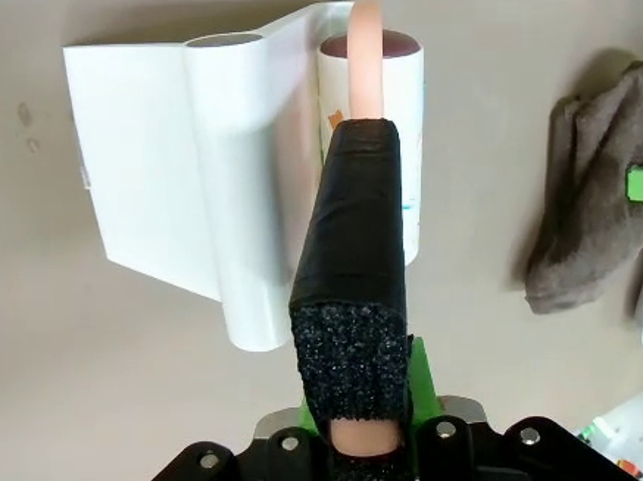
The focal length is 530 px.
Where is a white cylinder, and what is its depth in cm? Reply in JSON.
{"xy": [227, 72], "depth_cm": 13.5}
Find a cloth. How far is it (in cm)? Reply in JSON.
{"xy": [612, 131], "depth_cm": 31.4}
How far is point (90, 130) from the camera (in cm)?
19.8
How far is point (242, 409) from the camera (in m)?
0.318
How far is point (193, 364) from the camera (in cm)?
28.6
